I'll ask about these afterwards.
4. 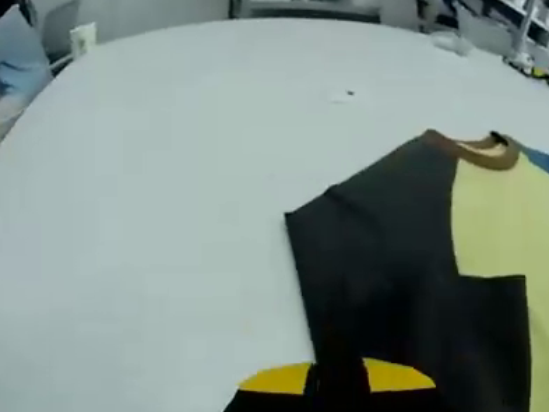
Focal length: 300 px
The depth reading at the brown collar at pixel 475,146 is 256 mm.
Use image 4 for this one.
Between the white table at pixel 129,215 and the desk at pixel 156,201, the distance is 22 mm.
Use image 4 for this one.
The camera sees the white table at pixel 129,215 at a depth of 185 mm.
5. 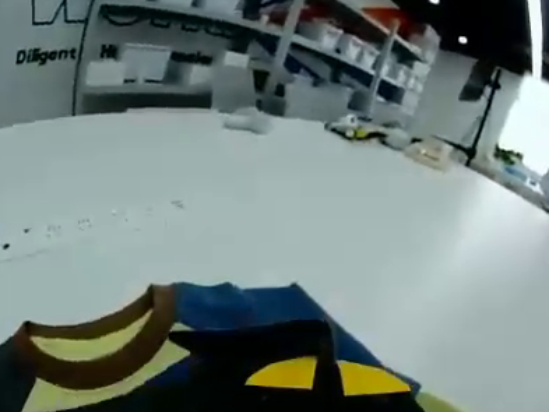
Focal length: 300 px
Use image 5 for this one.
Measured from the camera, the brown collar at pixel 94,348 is 157 mm away.
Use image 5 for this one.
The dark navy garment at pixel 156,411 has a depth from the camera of 134 mm.
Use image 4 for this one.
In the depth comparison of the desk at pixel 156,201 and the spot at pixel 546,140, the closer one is the desk at pixel 156,201.
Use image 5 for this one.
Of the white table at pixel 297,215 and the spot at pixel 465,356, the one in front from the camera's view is the spot at pixel 465,356.
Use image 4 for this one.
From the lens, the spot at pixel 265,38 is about 537 mm away.
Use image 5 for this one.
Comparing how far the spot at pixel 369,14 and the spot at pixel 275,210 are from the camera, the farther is the spot at pixel 369,14.
